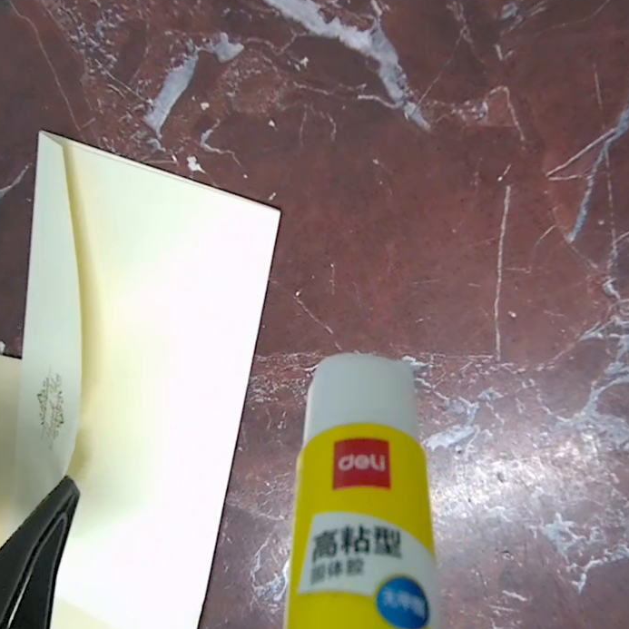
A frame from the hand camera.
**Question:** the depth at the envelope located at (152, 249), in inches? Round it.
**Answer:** 10 inches

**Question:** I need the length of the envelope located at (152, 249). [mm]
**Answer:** 220 millimetres

